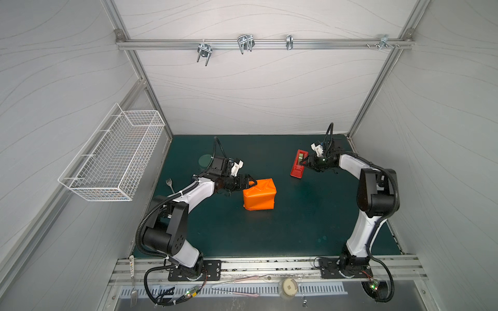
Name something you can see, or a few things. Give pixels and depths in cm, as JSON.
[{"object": "silver metal fork", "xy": [169, 182], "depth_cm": 99.9}]
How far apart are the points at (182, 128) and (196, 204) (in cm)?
78.0
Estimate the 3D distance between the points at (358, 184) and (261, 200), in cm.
41.3
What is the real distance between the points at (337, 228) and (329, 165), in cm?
28.6
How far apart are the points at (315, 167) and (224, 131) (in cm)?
64.2
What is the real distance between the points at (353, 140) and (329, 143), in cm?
54.5
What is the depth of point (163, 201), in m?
0.465
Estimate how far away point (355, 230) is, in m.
0.647
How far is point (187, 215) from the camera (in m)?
0.486
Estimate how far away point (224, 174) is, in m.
0.786
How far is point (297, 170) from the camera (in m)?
1.000
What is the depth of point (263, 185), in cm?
84.6
